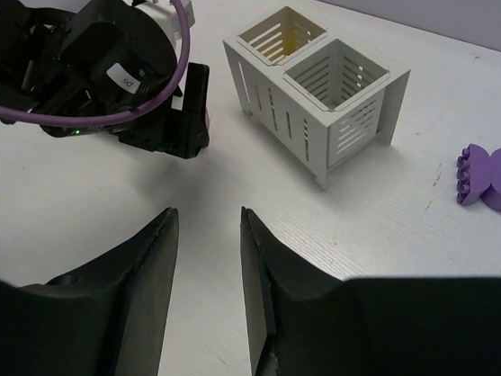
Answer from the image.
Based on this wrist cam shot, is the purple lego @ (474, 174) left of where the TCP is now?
nope
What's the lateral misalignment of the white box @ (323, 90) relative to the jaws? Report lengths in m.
right by 0.129 m
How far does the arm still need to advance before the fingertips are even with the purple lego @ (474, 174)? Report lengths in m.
0.159 m
